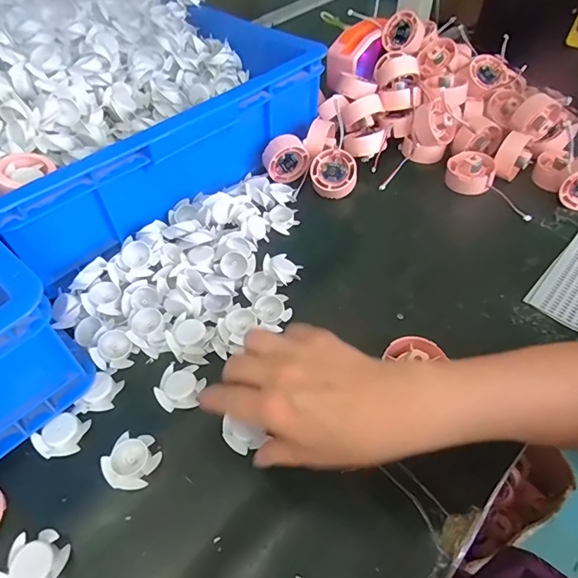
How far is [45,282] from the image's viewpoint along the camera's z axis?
40.8 cm

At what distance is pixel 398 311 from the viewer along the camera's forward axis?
1.343 feet

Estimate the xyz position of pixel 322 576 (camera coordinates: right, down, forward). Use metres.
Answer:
(0.022, 0.188, 0.278)

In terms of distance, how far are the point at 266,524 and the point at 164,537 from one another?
71mm

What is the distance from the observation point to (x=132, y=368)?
38.2 cm

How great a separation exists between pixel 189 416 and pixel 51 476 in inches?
4.32

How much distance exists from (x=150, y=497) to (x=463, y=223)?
0.404 metres

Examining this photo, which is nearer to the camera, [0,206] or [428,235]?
[0,206]

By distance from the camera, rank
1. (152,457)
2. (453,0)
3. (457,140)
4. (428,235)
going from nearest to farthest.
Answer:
(152,457) < (428,235) < (457,140) < (453,0)

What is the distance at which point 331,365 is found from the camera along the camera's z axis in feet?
0.847

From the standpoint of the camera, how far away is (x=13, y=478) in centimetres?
32.1

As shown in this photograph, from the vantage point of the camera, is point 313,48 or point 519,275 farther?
point 313,48

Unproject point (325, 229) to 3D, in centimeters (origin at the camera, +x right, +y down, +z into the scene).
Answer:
(4.2, -6.8, 48.7)

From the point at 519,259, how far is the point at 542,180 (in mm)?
134

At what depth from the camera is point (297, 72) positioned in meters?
0.501

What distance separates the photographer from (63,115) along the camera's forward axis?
0.444 m

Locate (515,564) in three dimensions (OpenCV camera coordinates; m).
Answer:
(0.214, 0.260, 0.401)

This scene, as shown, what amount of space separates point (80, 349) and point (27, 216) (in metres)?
0.120

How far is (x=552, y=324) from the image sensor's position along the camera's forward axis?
0.388m

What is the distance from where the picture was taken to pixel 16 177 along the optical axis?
1.202 ft

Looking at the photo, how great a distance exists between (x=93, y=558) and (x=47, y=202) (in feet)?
0.910

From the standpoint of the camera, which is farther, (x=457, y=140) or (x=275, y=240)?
(x=457, y=140)

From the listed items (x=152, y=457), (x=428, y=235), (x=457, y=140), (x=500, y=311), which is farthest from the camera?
(x=457, y=140)
